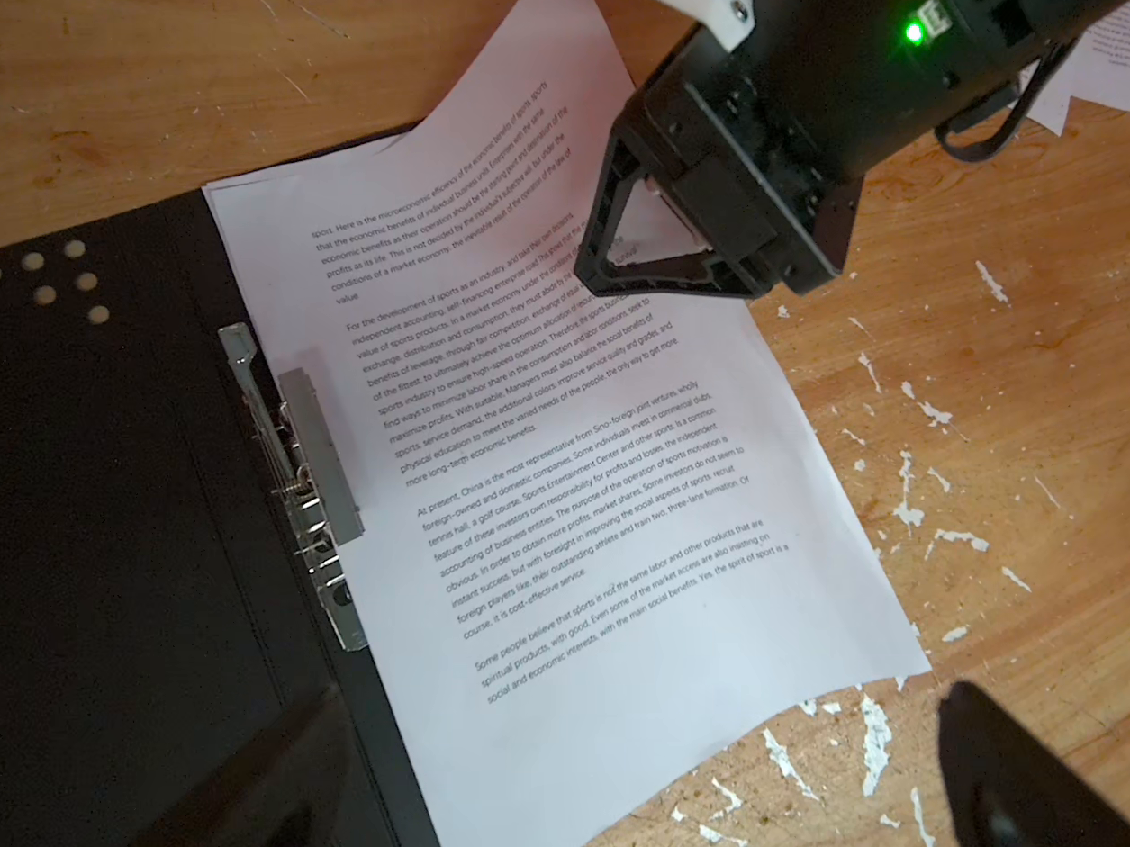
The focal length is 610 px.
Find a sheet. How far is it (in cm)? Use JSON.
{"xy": [617, 579], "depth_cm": 27.3}
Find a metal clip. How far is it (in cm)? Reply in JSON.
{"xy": [311, 485], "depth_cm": 25.3}
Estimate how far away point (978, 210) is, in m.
0.371
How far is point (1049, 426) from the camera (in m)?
0.345
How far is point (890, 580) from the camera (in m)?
0.303
